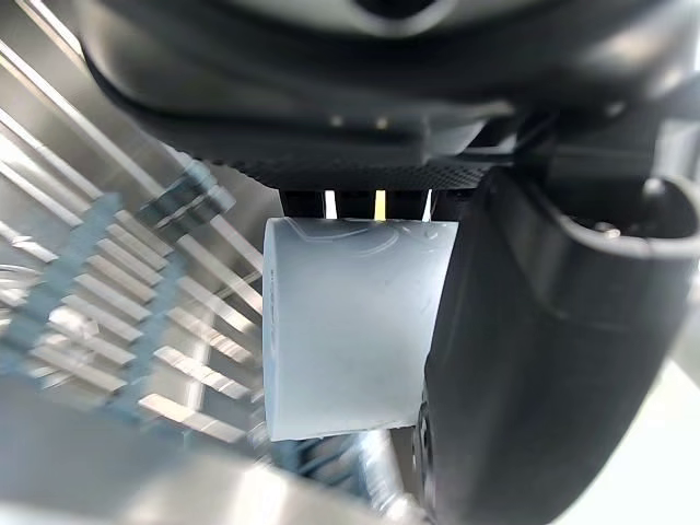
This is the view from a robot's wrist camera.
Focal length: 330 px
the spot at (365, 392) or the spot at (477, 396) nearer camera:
the spot at (477, 396)
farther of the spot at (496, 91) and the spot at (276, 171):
the spot at (276, 171)
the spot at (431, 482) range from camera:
0.08 metres
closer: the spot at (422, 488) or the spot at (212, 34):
the spot at (212, 34)
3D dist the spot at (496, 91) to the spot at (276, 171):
0.05 metres
